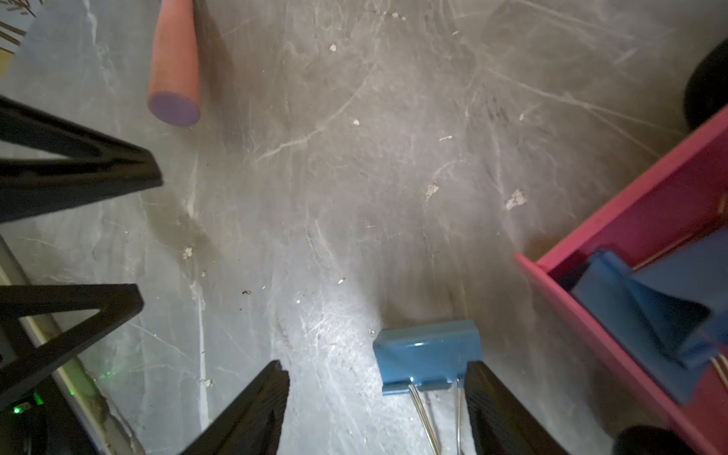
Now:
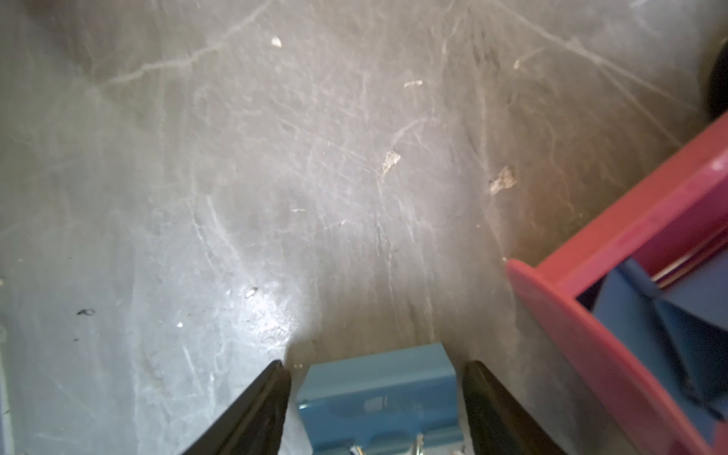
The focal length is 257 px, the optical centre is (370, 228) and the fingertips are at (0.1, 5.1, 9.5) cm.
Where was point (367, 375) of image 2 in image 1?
[418, 335]
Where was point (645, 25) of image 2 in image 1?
[628, 75]
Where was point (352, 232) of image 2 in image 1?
[406, 240]
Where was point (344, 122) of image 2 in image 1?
[399, 168]
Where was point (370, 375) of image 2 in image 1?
[420, 336]
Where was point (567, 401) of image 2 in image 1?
[583, 372]
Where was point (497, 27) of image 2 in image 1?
[505, 93]
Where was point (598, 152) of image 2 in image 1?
[593, 174]
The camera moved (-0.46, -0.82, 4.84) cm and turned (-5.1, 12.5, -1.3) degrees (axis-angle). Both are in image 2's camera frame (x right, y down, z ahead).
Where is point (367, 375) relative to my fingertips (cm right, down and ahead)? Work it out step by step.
Same point in image 1: (418, 335)
Lens distortion: small
Without the rotation = (418, 335) rotated by (5.1, -12.5, 1.3) degrees = (359, 308)
Disparity in y = 308 − 375 = -67 px
Pixels from centre = 308 − 228 = 80 px
Depth = (focal length × move down − pixels from centre × move ahead) / disparity = (257 × (-0.82) − 80 × 4.84) / (-67) = (-210.74 − 387.2) / (-67) = -597.94 / (-67) = 8.9 cm
Right of the camera ≈ -0.1 cm
Down from the camera ≈ 4.8 cm
From the fingertips = (right, down, depth) − fingertips = (-0.1, 4.8, 8.9) − (0.1, 5.1, 9.5) = (-0.2, -0.3, -0.6) cm
Is that point where the fingertips would close? yes
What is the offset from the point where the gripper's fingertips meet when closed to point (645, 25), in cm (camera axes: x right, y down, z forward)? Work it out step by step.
Same point in image 1: (628, 75)
Lens distortion: small
Without the rotation = (628, 75) rotated by (5.1, -12.5, 1.3) degrees = (547, 77)
Disparity in x = 547 − 645 = -98 px
Pixels from centre = 547 − 370 = 177 px
Depth = (focal length × move right − pixels from centre × move ahead) / disparity = (257 × (-0.46) − 177 × 4.84) / (-98) = (-118.22 − 856.68) / (-98) = -974.9 / (-98) = 9.9 cm
Right of the camera ≈ 10.6 cm
Down from the camera ≈ -7.4 cm
From the fingertips = (right, down, depth) − fingertips = (10.6, -7.4, 9.9) − (0.1, 5.1, 9.5) = (10.5, -12.5, 0.4) cm
Is that point where the fingertips would close? no
